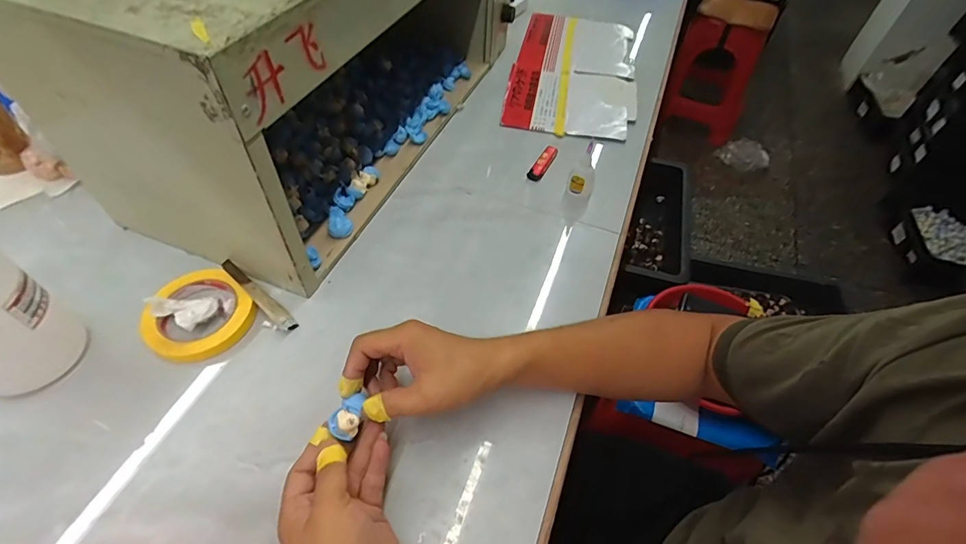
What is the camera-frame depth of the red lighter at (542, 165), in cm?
69.3
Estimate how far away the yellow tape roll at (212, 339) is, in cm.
49.4
